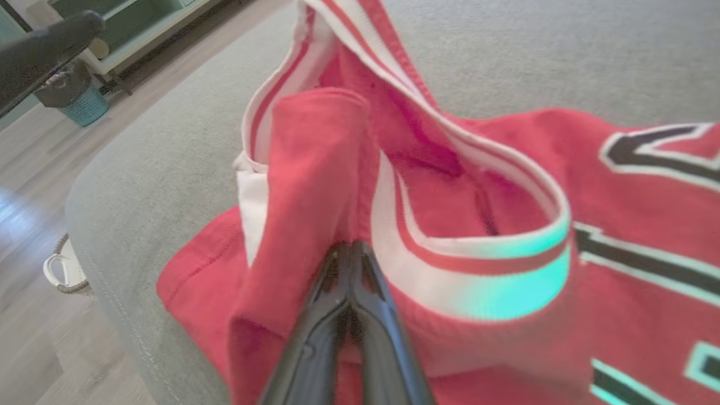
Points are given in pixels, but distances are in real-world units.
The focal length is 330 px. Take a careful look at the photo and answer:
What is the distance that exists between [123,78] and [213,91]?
6.441 ft

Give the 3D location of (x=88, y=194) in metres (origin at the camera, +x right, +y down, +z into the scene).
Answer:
(-0.277, -0.009, 0.322)

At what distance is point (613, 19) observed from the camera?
190 millimetres

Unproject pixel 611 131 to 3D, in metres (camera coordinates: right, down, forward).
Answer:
(0.074, -0.021, 0.100)

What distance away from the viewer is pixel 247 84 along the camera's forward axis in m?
0.313

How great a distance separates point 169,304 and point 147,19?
85.40 inches

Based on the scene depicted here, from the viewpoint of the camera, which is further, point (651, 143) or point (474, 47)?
point (474, 47)

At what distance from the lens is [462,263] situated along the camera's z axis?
9.4 centimetres

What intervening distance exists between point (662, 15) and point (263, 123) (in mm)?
215

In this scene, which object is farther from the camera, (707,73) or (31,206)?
(31,206)

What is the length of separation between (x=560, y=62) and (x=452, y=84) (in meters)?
0.054

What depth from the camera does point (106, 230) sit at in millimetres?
270

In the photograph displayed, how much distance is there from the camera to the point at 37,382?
636mm

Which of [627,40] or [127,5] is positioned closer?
[627,40]

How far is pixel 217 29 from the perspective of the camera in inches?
76.02

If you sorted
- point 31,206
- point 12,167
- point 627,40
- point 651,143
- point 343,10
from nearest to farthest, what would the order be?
point 651,143 → point 343,10 → point 627,40 → point 31,206 → point 12,167

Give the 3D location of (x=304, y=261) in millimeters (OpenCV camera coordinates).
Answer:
(-16, 17, 91)

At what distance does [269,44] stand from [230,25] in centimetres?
185.3

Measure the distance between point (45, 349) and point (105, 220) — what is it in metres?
0.735

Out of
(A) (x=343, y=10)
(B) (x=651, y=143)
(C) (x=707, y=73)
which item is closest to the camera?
(B) (x=651, y=143)

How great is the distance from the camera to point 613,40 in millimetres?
178

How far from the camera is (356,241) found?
9.9cm

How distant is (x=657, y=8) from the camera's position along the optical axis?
18.5cm
